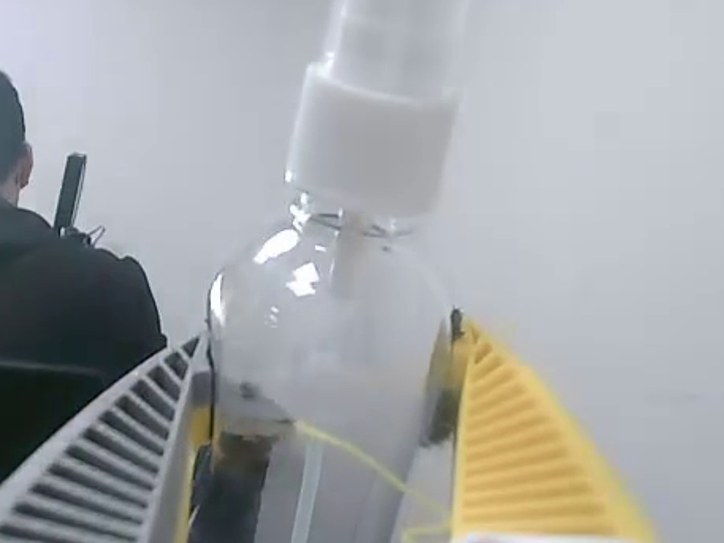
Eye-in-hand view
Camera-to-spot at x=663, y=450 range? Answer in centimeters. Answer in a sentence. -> Along the camera's viewing axis, the spot at x=663, y=450 is 101.5 cm out.
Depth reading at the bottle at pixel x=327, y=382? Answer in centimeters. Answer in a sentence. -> The bottle at pixel x=327, y=382 has a depth from the camera of 11.4 cm.
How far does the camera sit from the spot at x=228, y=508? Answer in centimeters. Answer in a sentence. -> The photo places the spot at x=228, y=508 at a depth of 12.5 cm.
